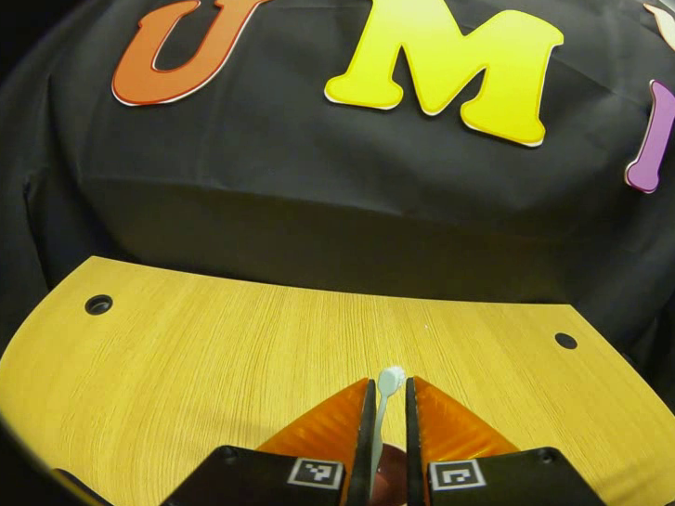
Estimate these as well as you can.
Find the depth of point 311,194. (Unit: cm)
43.3

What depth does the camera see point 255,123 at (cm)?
39.5

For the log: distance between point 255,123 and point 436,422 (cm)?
45.0

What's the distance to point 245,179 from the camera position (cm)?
42.3

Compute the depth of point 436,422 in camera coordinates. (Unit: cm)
9.3

